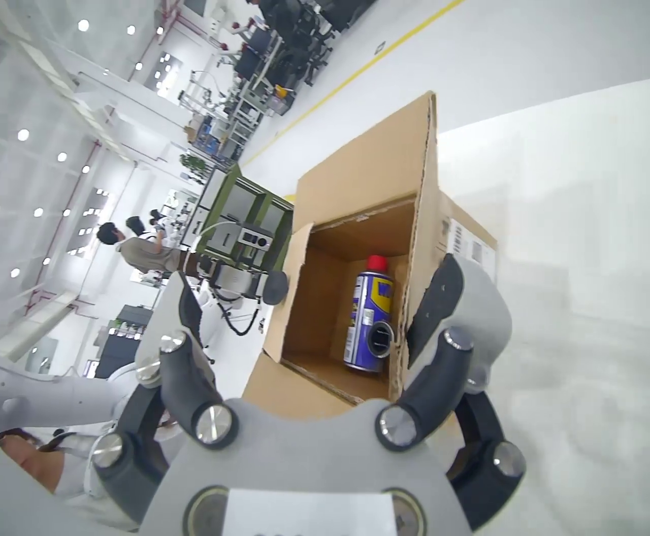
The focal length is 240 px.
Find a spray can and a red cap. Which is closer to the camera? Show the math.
Spray can: pixel (368, 332), depth ≈ 38.8 cm
Red cap: pixel (378, 263), depth ≈ 43.6 cm
Comparison: 38.8 < 43.6
Closer: spray can
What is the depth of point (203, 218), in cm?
199.3
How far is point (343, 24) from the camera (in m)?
3.366
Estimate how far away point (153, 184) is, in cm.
593.9
